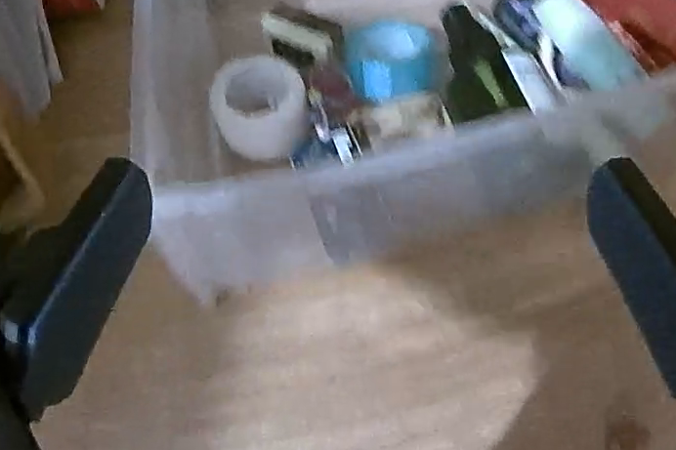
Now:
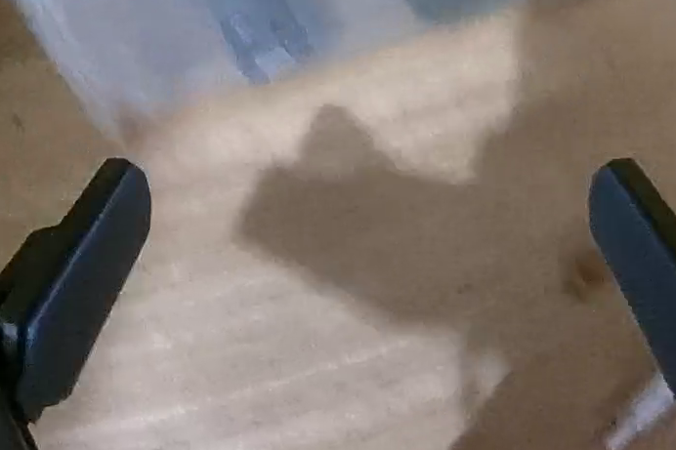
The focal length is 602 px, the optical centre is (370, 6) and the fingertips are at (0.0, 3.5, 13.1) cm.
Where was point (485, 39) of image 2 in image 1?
[554, 221]
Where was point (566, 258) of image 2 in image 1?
[610, 425]
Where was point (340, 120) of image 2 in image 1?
[418, 298]
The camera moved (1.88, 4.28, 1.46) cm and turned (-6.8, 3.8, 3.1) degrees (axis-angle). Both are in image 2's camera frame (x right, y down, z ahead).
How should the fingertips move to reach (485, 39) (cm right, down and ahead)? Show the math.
Same point in image 1: (554, 221)
Lens distortion: too large to triangulate
Estimated depth ≈ 21.3 cm
Right of the camera = (x - centre x) * depth / focal length = (485 - 370) * 21.3 / 602 = 4.1 cm
Down from the camera = (y - centre y) * depth / focal length = (39 - 6) * 21.3 / 602 = 1.2 cm
From the fingertips = (right, down, depth) - fingertips = (4.1, 1.2, 21.3) - (0.0, 3.5, 13.1) = (4.1, -2.3, 8.2) cm
Between the fingers? no
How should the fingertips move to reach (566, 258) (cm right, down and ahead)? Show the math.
Same point in image 1: (610, 425)
Lens distortion: too large to triangulate
Estimated depth ≈ 15.9 cm
Right of the camera ≈ 5.7 cm
Down from the camera ≈ 7.4 cm
From the fingertips = (right, down, depth) - fingertips = (5.7, 7.4, 15.9) - (0.0, 3.5, 13.1) = (5.7, 3.9, 2.8) cm
Between the fingers? no
